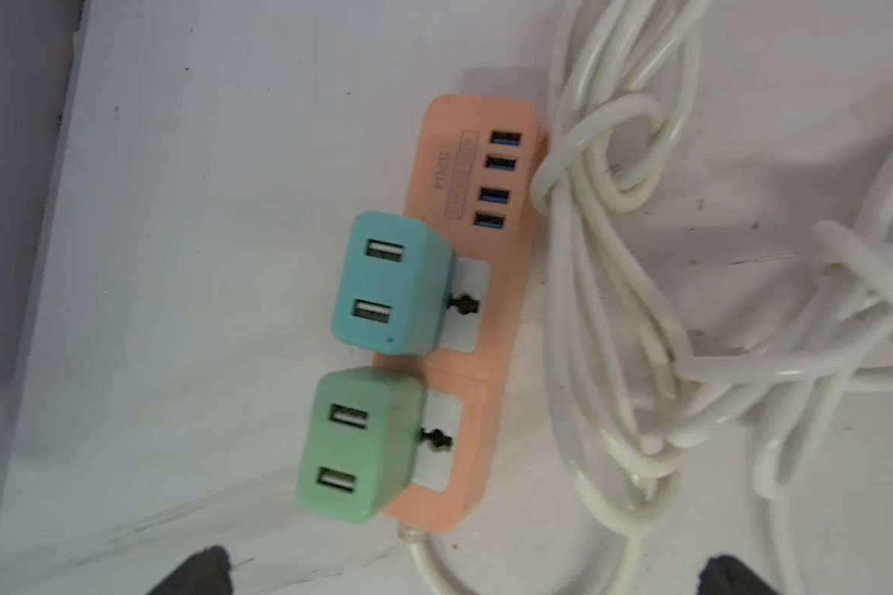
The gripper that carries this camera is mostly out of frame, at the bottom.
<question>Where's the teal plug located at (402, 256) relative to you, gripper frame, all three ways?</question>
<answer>left 0.8 inches; up 1.0 inches; forward 3.4 inches</answer>
